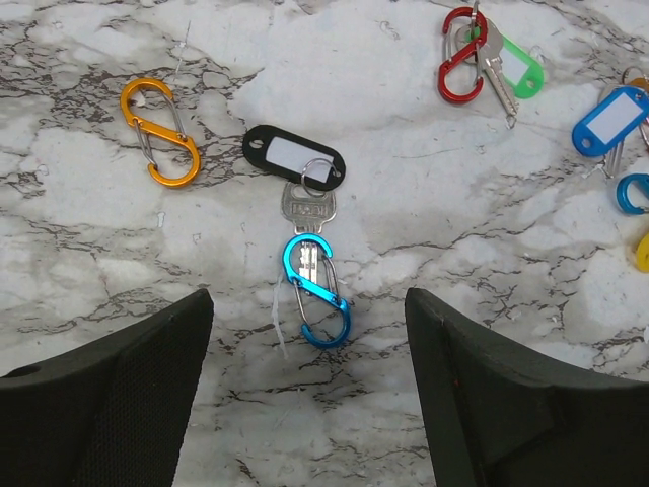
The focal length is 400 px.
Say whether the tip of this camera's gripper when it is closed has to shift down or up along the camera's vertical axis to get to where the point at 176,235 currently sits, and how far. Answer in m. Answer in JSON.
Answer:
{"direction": "up", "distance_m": 0.024}

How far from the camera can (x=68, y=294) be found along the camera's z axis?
16.1cm

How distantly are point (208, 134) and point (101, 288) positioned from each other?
0.08m

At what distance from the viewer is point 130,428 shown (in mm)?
85

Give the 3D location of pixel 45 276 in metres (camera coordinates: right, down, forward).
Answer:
(-0.116, 0.011, 0.161)

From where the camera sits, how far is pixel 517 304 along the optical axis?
7.70 inches

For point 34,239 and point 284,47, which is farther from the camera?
point 284,47

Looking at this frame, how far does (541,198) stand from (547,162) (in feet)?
0.07

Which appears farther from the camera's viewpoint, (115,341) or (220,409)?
(220,409)

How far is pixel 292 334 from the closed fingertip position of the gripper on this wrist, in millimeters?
33

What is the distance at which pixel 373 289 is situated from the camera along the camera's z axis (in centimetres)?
18.4

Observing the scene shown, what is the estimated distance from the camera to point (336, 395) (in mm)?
175

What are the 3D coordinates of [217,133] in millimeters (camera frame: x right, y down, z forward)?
(-50, -53, 181)

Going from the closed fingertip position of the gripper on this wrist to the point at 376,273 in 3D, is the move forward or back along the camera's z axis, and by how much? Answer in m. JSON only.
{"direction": "forward", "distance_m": 0.036}

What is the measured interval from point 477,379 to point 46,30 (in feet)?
0.71

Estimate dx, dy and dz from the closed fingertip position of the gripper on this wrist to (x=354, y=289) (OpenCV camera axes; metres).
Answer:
(0.019, 0.000, 0.033)

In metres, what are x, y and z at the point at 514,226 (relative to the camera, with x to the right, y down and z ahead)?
(0.095, -0.011, 0.201)

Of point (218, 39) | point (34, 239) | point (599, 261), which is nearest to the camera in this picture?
point (34, 239)

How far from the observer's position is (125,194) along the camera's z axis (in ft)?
0.56

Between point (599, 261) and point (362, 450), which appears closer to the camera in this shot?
point (362, 450)

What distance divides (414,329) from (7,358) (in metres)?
0.16

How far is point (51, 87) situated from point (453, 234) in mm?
194

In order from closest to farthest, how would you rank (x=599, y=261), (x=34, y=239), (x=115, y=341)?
(x=115, y=341), (x=34, y=239), (x=599, y=261)

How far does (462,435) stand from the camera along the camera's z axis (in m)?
0.09

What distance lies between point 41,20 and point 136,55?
0.137 feet

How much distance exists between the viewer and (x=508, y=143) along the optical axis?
0.21m

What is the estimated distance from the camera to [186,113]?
17.9 centimetres
